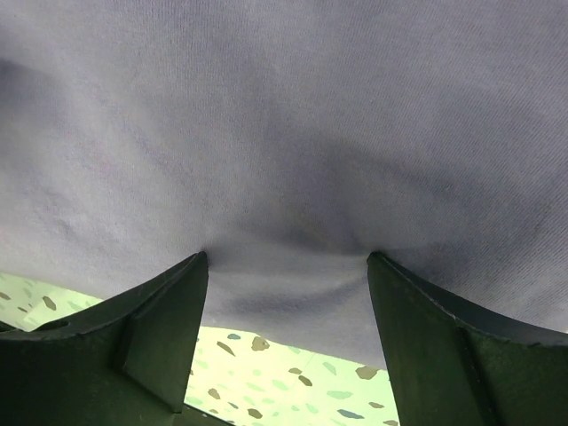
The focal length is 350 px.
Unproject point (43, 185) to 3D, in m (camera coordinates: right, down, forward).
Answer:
(-0.129, -0.018, 0.181)

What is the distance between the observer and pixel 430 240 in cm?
13.1

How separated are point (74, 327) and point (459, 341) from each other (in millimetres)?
78

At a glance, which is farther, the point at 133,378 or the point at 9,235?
the point at 9,235

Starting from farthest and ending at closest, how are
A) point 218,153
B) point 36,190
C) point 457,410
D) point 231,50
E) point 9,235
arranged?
point 9,235
point 36,190
point 218,153
point 231,50
point 457,410

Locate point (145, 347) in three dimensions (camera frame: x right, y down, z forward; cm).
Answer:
(-3.6, 3.2, 8.6)

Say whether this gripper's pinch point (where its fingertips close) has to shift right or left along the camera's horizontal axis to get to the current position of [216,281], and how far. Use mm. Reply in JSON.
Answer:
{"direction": "left", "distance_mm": 37}

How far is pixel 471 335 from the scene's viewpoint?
6.6 centimetres

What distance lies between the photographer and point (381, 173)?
4.75 inches

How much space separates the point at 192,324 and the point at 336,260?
0.064 m

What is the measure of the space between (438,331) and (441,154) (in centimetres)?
5.7

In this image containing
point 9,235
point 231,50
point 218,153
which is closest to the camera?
point 231,50

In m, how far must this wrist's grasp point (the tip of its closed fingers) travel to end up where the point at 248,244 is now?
0.020

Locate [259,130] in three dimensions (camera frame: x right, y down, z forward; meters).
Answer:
(-0.011, -0.032, 0.125)

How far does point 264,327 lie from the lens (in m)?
0.198

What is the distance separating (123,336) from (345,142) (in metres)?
0.086

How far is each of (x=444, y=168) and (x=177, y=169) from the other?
4.05 inches

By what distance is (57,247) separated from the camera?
0.206m

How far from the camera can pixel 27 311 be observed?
12.72 inches

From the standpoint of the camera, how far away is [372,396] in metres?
0.235

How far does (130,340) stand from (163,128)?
8.7 cm

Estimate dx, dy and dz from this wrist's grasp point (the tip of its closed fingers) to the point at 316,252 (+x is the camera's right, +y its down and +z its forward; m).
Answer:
(0.012, -0.003, 0.001)

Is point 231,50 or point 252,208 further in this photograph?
point 252,208

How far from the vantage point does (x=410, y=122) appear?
4.25 inches

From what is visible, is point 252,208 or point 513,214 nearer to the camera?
point 513,214

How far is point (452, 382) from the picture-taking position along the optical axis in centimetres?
7.4

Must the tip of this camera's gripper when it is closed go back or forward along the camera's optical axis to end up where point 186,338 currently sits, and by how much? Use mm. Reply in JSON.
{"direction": "back", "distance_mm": 30}
